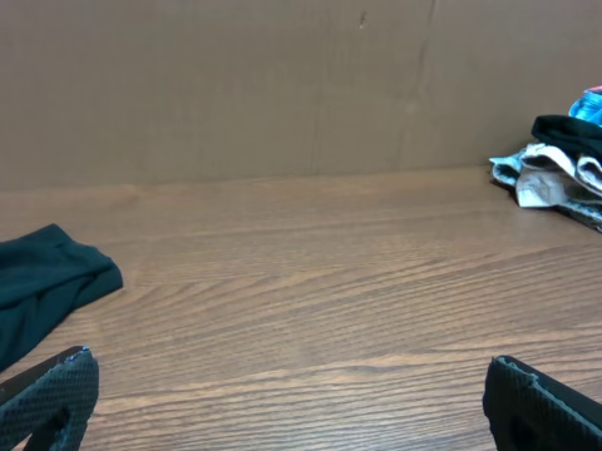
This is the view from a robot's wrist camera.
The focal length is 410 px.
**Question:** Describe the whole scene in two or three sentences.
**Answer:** A brown wood-grain surface fills most of the view, with a plain brownish panel standing upright behind it. A dark teal-green cloth lies at the left edge, and a heap of fabric in black, white, grey and bright blue sits at the upper right. The tips of two dark gripper fingers poke in at the lower corners, and the middle of the surface is empty.

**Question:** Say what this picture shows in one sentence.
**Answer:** A wood-grain surface with a dark green folded cloth on the left and a pile of mixed fabrics on the right, seen between two dark gripper fingers.

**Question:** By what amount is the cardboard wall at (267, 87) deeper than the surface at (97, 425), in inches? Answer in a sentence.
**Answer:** The cardboard wall at (267, 87) sits 11.7 inches further back.

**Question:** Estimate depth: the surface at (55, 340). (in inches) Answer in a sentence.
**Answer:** The camera is 12.7 inches from the surface at (55, 340).

